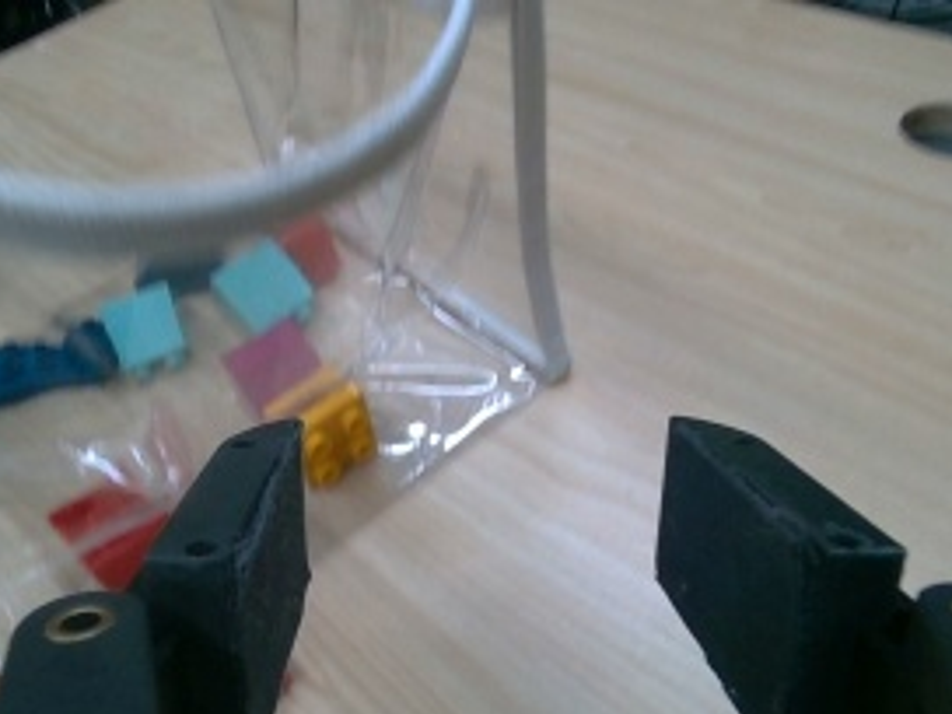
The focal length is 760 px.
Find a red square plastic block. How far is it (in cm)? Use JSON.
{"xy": [92, 512], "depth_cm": 26.4}
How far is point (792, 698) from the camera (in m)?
0.074
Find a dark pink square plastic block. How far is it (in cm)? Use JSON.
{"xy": [274, 358], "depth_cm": 28.6}
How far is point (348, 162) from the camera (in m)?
0.105
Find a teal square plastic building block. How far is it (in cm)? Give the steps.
Pixel: (138, 316)
Endpoints: (114, 342), (177, 321)
Span in the image = √((177 - 114)² + (342 - 321)²) = 66 px
Actual span ≈ 2.9 cm
Depth = focal length · actual span / span in the image = 760 · 2.9 / 66 = 33.4 cm
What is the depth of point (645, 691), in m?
0.227
